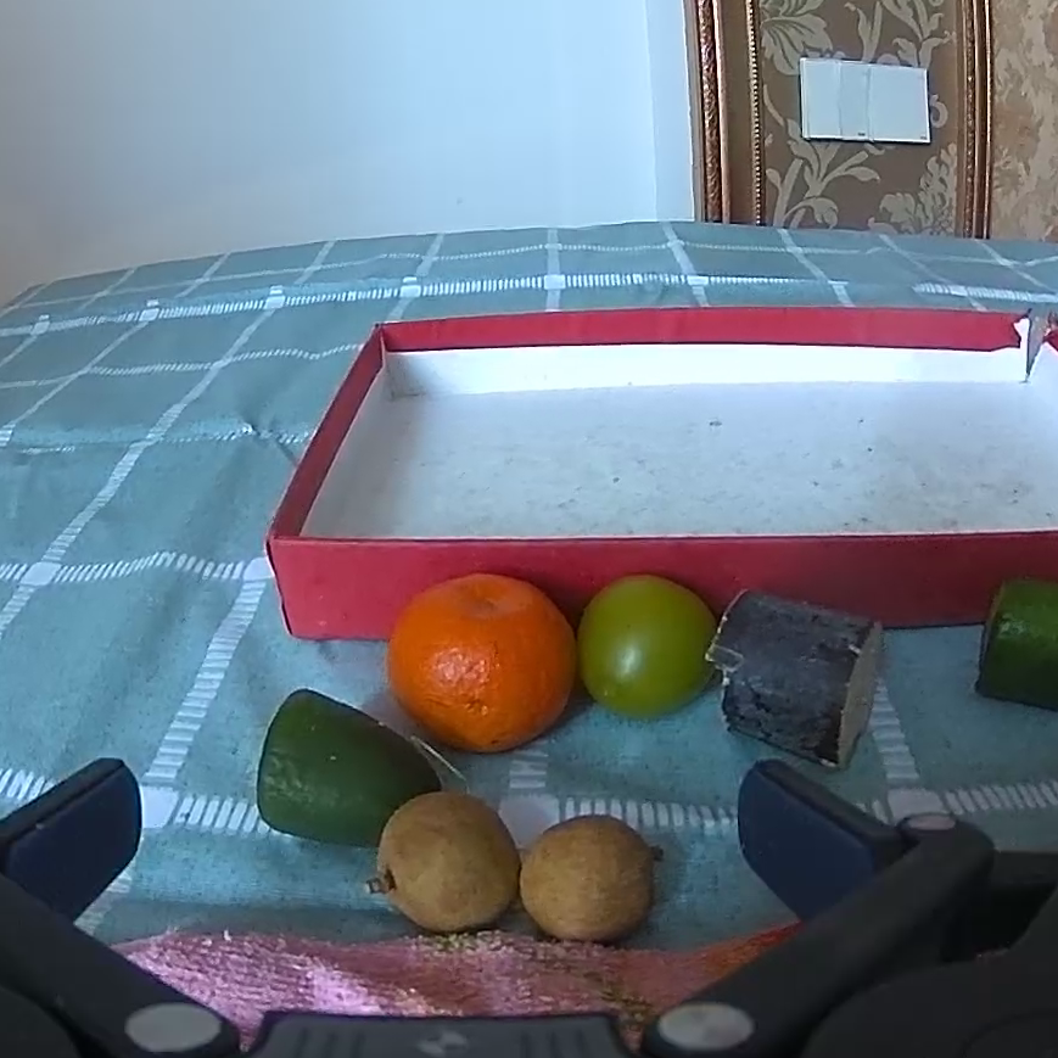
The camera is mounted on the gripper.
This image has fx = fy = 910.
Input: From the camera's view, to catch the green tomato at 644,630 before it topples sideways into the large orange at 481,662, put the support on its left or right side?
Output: Left
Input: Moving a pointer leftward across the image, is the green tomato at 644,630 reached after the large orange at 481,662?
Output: No
